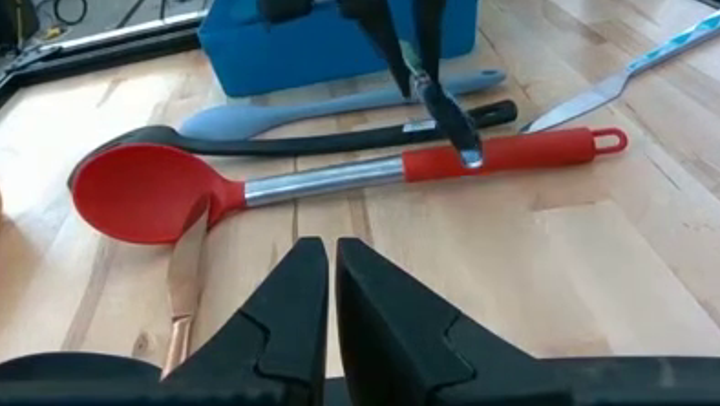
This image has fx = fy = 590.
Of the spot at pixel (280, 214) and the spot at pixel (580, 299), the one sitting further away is the spot at pixel (280, 214).
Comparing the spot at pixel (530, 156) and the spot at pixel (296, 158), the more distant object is the spot at pixel (296, 158).
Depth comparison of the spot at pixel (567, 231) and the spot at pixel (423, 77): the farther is the spot at pixel (423, 77).
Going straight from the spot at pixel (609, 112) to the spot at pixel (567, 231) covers 5 inches.
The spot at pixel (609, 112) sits 17 inches from the camera.
